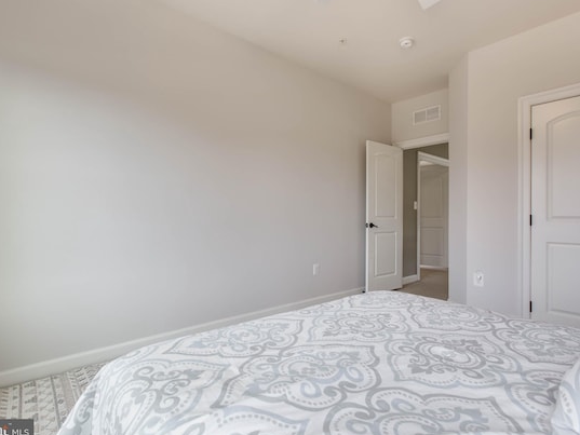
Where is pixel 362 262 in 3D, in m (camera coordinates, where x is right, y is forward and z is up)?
(0.91, 4.08, -0.56)

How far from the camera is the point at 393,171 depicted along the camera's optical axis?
4308 mm

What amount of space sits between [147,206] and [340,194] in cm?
215

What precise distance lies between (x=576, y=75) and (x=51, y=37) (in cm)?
383

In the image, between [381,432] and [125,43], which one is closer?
[381,432]

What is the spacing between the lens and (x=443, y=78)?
3.64 metres

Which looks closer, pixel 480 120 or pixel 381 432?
pixel 381 432

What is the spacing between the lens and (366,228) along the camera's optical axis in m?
3.98

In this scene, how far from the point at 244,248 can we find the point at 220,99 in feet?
4.37

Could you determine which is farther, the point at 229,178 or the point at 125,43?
the point at 229,178

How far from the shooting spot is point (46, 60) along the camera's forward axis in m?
2.13

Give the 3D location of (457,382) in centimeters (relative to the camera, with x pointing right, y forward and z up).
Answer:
(41, 80, -41)

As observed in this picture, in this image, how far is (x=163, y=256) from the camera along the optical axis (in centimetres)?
258

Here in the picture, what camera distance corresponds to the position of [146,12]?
2.48m

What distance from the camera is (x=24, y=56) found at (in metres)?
2.06

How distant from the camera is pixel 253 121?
10.2 feet

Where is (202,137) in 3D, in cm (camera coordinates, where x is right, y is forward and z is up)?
(-72, 278, 67)

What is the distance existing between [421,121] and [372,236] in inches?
65.3

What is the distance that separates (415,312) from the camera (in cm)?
140

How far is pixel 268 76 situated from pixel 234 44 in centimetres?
41

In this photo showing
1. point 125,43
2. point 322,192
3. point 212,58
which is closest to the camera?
point 125,43

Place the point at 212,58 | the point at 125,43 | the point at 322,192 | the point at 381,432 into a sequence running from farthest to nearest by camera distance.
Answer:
1. the point at 322,192
2. the point at 212,58
3. the point at 125,43
4. the point at 381,432

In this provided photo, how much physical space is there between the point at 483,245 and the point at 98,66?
3.49 meters
